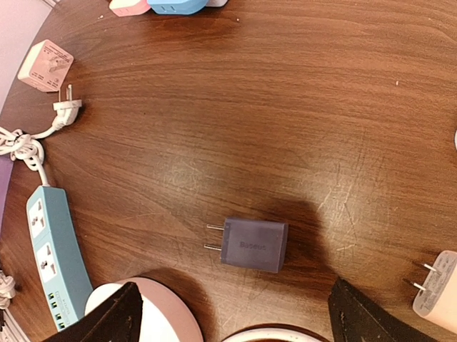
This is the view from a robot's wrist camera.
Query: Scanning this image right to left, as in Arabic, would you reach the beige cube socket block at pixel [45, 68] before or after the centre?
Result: after
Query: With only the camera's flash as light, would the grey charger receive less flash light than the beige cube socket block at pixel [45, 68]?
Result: no
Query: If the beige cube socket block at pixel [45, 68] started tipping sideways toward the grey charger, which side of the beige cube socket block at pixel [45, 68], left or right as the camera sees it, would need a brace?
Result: right
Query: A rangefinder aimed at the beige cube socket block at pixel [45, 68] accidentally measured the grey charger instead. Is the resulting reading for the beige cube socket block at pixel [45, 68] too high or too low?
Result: too low
